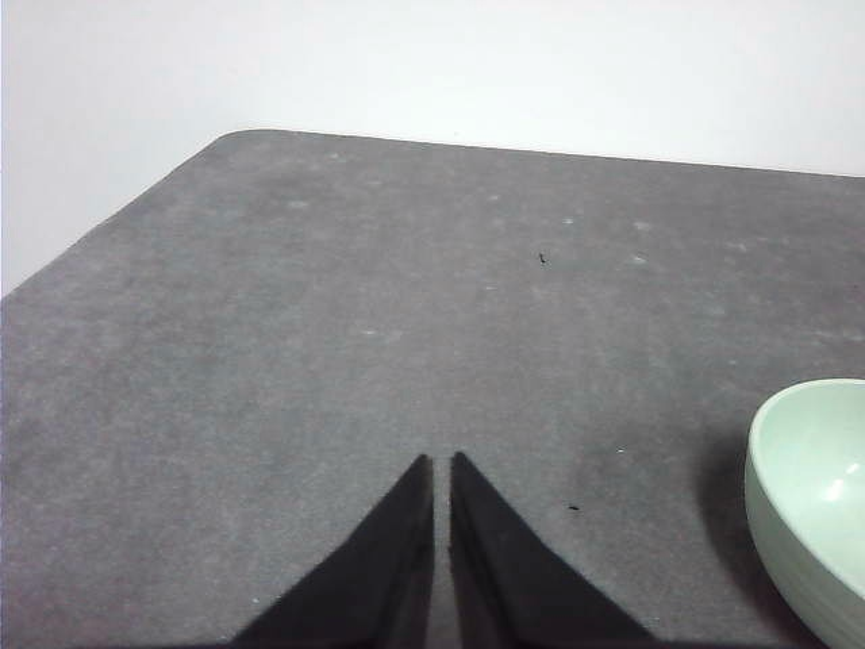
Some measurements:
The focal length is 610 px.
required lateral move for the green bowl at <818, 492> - Right
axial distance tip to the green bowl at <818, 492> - 120 millimetres
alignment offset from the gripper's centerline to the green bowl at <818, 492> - 162 millimetres to the right, 91 millimetres down
